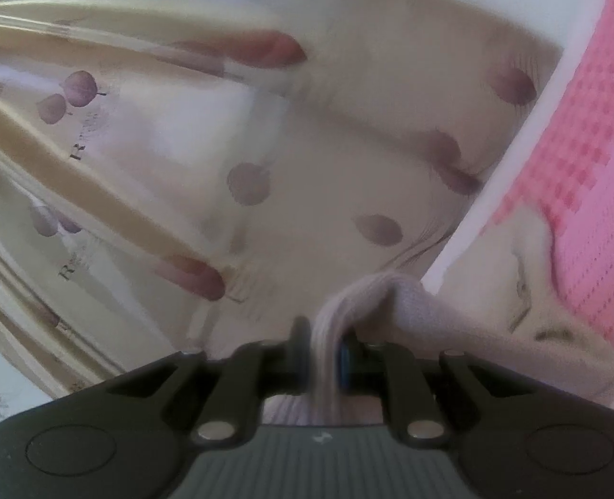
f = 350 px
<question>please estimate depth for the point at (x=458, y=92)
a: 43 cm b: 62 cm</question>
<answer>a</answer>
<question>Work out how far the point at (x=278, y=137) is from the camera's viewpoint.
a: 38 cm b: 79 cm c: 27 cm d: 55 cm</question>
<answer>d</answer>
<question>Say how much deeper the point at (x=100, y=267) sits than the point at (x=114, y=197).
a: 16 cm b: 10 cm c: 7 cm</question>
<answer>a</answer>
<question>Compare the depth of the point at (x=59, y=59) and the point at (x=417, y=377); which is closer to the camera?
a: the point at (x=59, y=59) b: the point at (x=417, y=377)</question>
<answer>b</answer>
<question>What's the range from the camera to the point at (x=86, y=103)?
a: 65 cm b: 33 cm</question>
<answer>a</answer>
